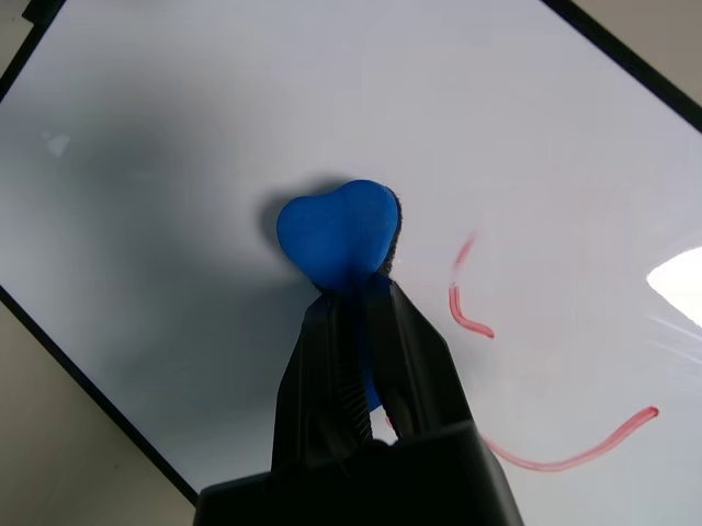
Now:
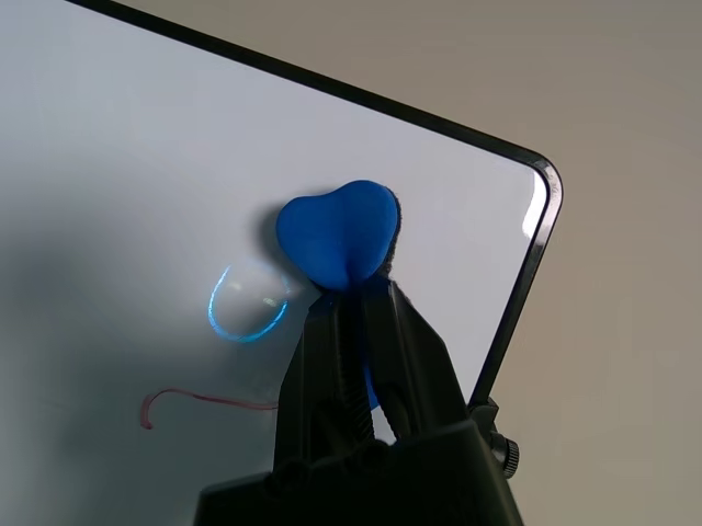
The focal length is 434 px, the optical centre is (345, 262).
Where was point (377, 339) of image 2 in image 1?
on the gripper
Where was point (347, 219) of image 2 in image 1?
moved
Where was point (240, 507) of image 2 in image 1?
on the gripper
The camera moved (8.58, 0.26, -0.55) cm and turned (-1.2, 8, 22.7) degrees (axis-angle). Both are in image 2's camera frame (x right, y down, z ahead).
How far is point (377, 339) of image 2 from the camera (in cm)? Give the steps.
In image 1: it moves with the camera, so can't triangulate
Depth by eye ≈ 9.5 cm
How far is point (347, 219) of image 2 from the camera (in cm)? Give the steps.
In image 1: it moved, so can't triangulate
Depth by eye ≈ 13.3 cm
